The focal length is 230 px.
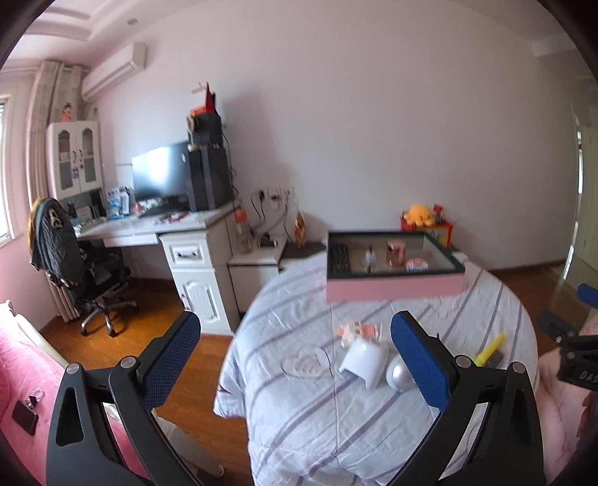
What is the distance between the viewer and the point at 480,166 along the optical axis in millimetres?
1246

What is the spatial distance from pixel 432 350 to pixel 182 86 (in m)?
1.957

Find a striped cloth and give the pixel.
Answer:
(299, 411)

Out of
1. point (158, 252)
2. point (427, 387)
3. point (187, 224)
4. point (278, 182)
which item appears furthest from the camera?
point (158, 252)

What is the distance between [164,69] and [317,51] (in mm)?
1213

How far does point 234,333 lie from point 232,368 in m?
1.051

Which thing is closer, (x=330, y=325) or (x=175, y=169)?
(x=330, y=325)

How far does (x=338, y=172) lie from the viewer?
1422 millimetres

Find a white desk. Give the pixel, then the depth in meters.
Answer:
[187,239], 1.083 meters

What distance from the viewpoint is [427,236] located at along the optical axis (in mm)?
548

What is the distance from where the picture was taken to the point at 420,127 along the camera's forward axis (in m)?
1.239

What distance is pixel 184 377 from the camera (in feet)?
3.260

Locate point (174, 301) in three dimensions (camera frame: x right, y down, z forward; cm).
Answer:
(-98.0, 45.0, 168.3)

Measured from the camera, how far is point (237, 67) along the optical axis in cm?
121.4

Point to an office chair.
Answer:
[75, 262]

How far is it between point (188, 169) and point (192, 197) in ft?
0.554

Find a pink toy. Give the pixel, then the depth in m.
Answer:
[357,331], 0.300 m

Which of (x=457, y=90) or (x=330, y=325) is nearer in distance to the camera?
(x=330, y=325)

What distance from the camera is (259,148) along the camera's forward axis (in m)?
1.414

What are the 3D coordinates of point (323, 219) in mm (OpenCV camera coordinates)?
(203, -181, 1545)

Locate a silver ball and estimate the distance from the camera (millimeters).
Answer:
(396, 374), 212 millimeters

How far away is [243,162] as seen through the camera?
145.6cm
